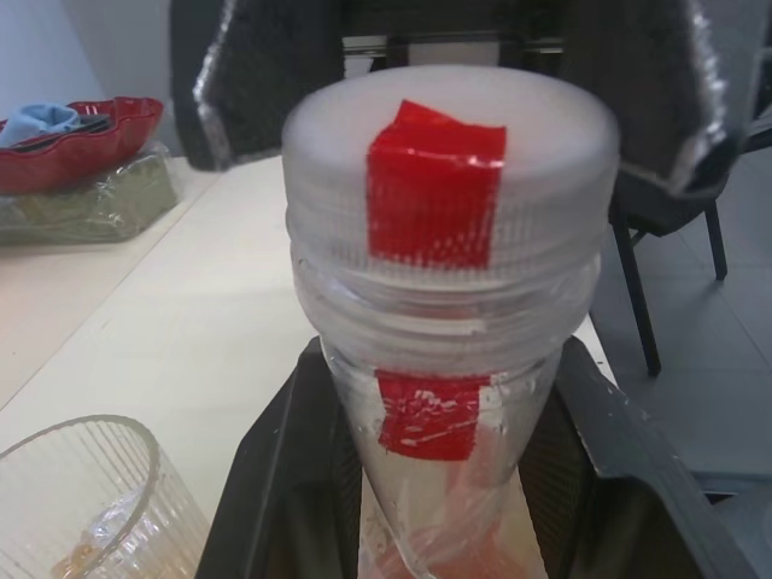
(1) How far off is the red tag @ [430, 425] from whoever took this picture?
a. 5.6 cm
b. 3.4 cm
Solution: a. 5.6 cm
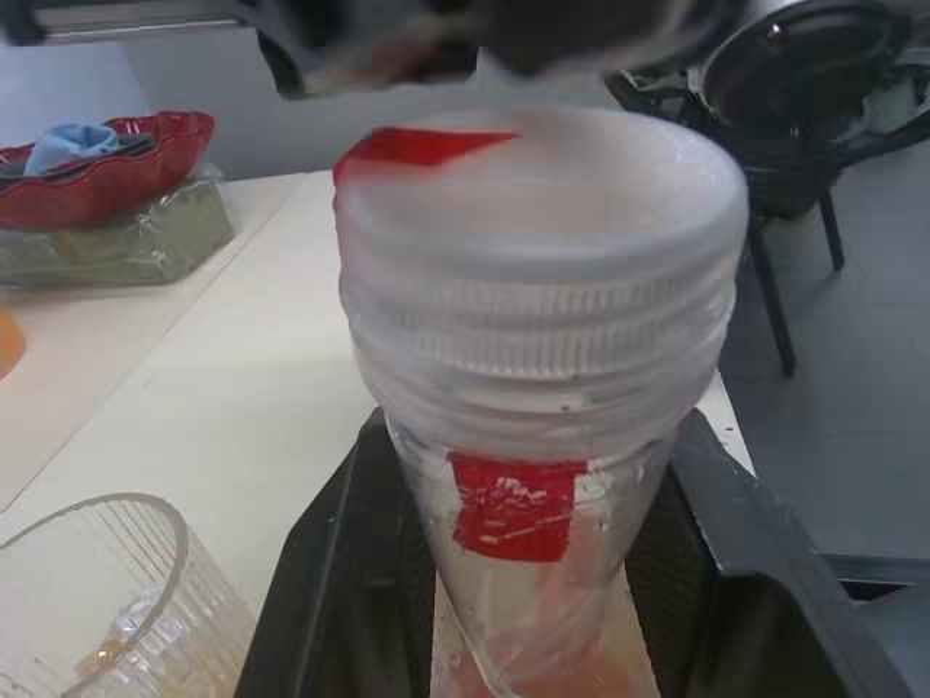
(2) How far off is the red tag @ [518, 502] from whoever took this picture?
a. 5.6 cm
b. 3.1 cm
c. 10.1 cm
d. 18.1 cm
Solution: a. 5.6 cm
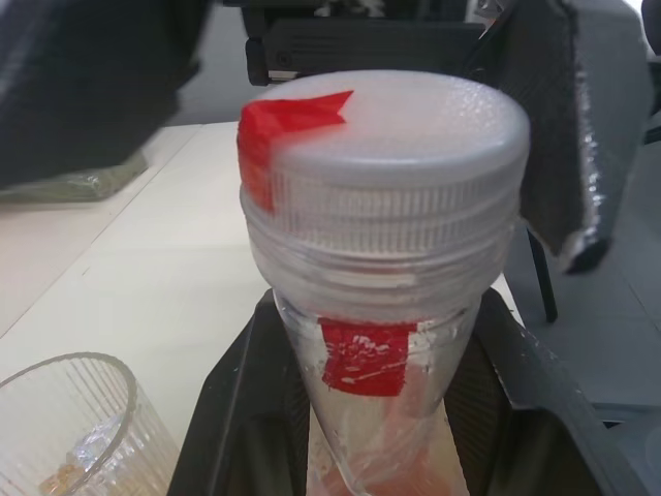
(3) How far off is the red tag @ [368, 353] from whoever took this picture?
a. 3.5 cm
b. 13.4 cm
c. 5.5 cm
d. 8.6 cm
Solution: c. 5.5 cm
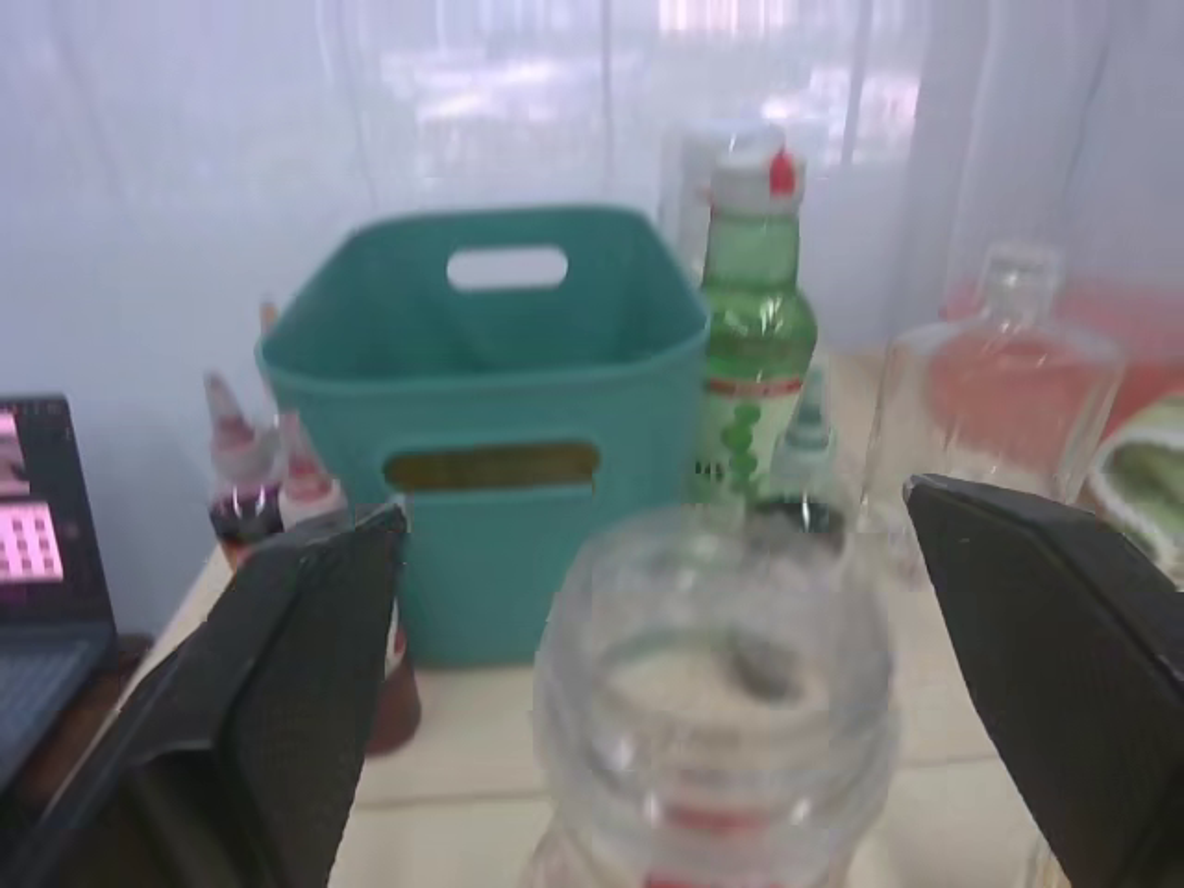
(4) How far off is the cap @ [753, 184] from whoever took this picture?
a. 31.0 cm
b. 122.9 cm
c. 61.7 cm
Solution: a. 31.0 cm
